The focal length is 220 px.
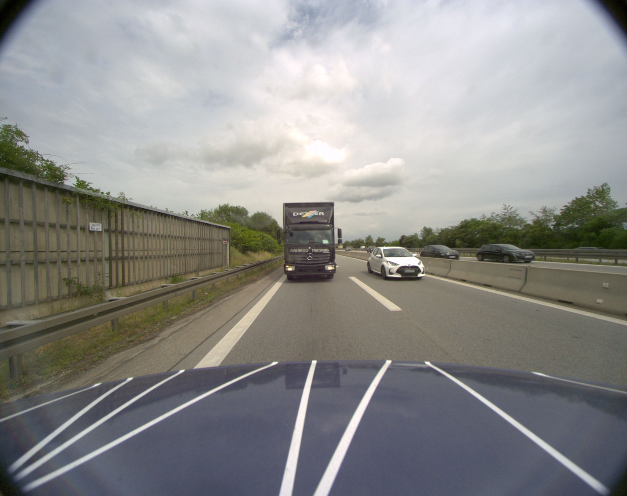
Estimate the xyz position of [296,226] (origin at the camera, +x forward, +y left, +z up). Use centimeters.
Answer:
(989, 82, 106)

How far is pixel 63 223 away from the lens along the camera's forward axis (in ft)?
16.0

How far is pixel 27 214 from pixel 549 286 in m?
12.0

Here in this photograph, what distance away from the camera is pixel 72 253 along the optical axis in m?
5.07

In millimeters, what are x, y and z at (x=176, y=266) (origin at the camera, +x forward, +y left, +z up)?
(9139, 5716, -664)

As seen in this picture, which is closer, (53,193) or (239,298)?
(53,193)

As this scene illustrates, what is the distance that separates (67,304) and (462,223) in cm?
8360

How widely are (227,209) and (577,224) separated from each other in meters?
62.6

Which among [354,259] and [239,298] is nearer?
[239,298]

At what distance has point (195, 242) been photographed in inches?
412

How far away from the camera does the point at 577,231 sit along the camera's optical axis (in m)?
36.6

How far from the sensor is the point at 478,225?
66.3m

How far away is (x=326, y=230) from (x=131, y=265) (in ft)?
22.7

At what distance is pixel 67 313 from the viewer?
4.96 meters

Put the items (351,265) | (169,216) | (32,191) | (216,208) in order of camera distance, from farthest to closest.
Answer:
(216,208) → (351,265) → (169,216) → (32,191)

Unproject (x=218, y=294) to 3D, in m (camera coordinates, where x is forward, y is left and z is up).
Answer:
(7.80, 3.40, -1.57)

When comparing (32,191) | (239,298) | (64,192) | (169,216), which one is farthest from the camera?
(169,216)

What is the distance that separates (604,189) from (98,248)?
64475mm

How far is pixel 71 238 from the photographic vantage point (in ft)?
16.6

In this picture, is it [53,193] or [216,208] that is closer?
[53,193]

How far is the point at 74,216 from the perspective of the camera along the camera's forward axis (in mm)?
5114

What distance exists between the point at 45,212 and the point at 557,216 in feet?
212

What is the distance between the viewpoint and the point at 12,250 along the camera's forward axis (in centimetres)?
409
